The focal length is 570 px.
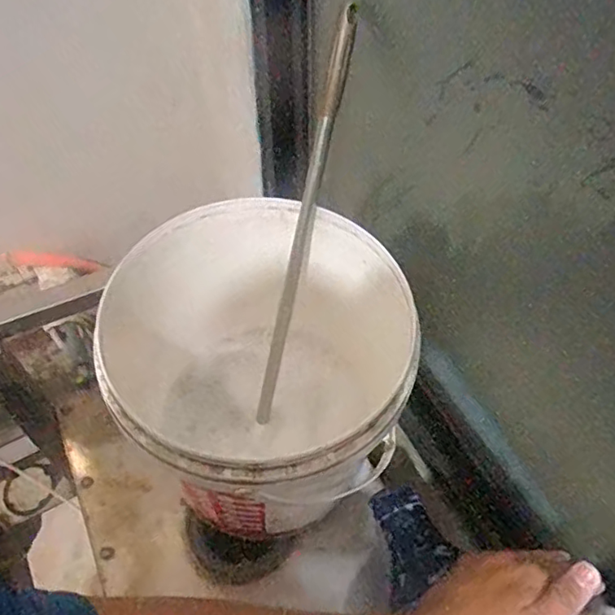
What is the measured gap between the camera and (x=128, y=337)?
678mm

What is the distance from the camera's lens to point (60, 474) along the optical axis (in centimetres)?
135.9

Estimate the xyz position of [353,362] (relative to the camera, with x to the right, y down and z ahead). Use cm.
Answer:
(5.9, 7.1, 73.0)

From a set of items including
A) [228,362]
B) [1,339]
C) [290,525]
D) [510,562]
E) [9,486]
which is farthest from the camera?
[9,486]

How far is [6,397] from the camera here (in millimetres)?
1193

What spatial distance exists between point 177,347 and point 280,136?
0.331m

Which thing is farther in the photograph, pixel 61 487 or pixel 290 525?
pixel 61 487

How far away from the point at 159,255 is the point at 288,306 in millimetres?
153

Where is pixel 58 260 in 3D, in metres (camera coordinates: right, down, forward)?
(-0.446, -0.084, 1.012)

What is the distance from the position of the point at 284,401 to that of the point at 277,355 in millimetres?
85

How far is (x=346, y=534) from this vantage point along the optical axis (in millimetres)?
695

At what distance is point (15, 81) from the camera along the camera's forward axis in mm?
744

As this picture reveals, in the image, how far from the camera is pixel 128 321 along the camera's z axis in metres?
0.664

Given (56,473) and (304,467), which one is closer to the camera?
(304,467)

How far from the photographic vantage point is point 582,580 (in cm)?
38.8

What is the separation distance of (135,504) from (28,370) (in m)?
0.567

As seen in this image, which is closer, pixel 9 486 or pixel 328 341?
pixel 328 341

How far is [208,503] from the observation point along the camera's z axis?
699 mm

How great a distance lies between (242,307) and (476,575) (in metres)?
0.412

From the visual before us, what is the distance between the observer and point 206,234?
0.618 meters

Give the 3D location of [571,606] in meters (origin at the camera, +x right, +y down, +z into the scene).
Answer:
(0.179, 0.203, 0.383)

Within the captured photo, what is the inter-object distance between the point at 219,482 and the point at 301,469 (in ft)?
0.221

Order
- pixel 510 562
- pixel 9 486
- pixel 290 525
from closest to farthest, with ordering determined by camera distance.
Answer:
1. pixel 510 562
2. pixel 290 525
3. pixel 9 486
